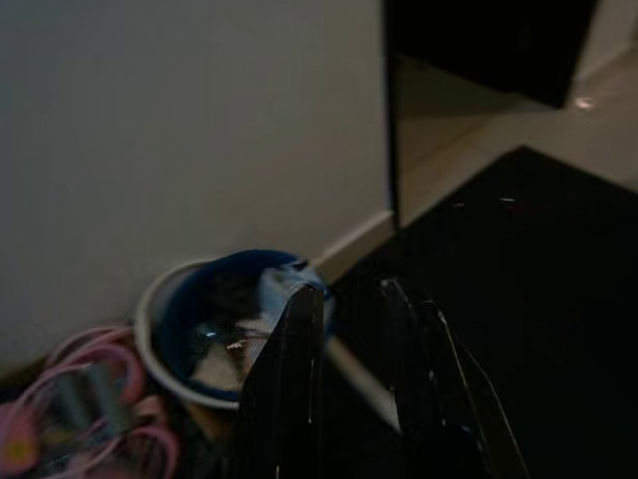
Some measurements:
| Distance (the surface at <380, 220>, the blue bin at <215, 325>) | 51.7 cm |
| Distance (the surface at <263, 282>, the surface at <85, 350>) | 29.5 cm |
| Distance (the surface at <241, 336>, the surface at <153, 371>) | 16.7 cm |
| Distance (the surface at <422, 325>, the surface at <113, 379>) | 61.9 cm |
